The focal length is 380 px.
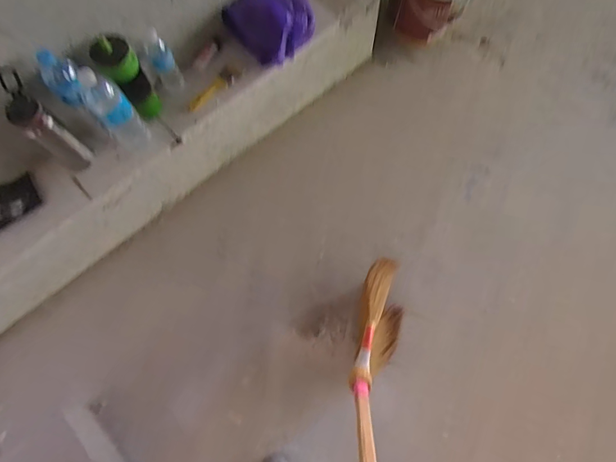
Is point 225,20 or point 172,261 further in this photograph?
point 172,261

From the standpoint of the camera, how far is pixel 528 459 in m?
1.006

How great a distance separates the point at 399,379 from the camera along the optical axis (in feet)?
3.545

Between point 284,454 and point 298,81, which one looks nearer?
point 284,454

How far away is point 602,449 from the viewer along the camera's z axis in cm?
100.9

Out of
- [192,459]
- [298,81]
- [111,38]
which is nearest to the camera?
[111,38]

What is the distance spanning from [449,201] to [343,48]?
1.985 ft

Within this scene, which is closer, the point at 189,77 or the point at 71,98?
the point at 71,98

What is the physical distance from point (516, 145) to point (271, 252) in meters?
0.889

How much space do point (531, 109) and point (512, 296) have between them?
653mm

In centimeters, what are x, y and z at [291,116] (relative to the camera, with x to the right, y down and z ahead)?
(-5.5, -39.3, 130.4)

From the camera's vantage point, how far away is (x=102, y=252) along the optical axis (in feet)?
3.776

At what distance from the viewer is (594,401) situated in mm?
1025

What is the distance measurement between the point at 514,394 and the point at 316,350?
56.7 cm

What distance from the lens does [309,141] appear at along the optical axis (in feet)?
4.123

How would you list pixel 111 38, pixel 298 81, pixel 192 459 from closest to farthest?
pixel 111 38 → pixel 192 459 → pixel 298 81

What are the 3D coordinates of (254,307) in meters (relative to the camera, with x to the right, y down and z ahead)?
(-0.161, 0.233, 1.165)

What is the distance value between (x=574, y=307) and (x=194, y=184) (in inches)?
47.67

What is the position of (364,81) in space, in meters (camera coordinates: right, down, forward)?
(0.204, -0.534, 1.356)

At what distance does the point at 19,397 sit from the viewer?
3.540 ft

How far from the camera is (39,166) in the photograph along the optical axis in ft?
2.889

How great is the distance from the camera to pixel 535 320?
1108mm

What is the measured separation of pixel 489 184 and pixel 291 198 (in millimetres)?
649
